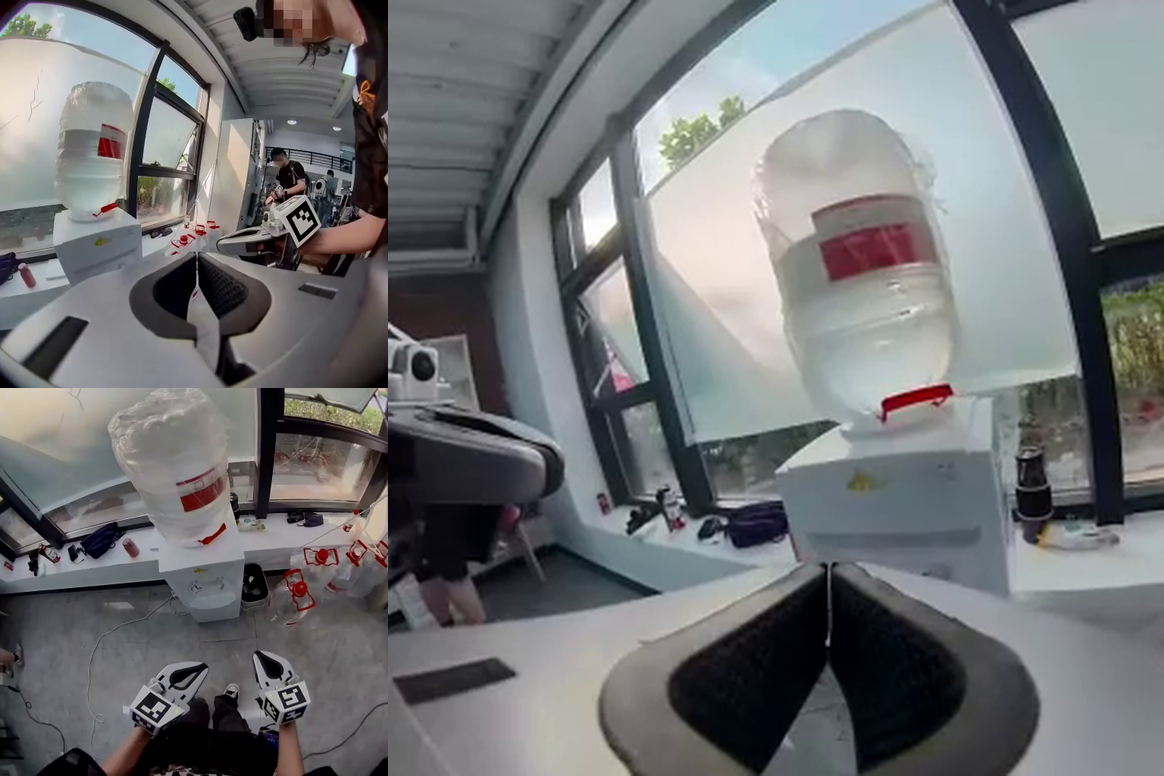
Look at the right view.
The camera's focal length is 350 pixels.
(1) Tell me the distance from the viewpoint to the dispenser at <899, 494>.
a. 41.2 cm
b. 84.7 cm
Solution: a.
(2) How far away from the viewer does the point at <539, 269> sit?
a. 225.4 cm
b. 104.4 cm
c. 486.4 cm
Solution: a.
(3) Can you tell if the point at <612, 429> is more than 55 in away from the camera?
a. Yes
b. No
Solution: a.
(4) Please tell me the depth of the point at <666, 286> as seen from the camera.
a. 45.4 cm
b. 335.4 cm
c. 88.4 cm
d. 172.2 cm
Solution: d.
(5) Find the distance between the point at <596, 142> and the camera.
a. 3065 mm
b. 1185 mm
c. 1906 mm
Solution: c.
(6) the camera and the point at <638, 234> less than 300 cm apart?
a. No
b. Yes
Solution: b.
